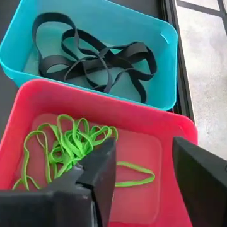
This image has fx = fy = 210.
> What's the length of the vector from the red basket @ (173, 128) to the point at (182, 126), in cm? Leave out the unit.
1.4
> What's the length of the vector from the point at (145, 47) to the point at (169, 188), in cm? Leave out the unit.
18.7
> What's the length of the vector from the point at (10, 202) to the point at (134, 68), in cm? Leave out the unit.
25.3
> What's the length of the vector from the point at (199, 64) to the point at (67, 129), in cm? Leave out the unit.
144.0
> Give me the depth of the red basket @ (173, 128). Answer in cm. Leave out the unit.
24.3
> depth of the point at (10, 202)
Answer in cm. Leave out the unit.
3.6
